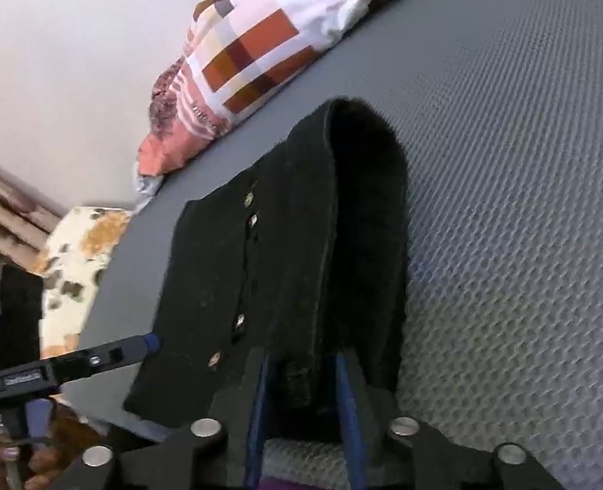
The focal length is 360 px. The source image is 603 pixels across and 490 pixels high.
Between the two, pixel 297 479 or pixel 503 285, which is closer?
pixel 503 285

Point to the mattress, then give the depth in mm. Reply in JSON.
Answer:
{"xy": [565, 219], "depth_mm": 130}

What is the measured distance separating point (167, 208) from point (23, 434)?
515 millimetres

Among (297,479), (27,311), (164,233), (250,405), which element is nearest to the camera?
(250,405)

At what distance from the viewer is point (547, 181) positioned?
5.73 inches

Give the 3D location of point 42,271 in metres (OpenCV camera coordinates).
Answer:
(-0.804, 0.070, 0.907)

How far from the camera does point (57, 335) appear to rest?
2.568ft

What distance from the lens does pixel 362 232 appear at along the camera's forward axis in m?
0.17

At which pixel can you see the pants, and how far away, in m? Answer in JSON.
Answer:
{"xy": [302, 219], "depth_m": 0.159}

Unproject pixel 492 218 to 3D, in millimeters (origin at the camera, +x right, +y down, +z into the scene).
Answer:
(95, -14, 161)

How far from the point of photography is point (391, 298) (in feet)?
0.50

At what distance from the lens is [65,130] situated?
0.89m

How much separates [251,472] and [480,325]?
115 mm

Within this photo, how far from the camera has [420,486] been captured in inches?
2.16

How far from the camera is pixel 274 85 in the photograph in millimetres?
523

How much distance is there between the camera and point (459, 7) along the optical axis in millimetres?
295

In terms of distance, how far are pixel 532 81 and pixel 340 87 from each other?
23.9 cm

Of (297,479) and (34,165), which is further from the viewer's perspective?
(34,165)

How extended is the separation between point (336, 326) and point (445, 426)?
0.206 ft
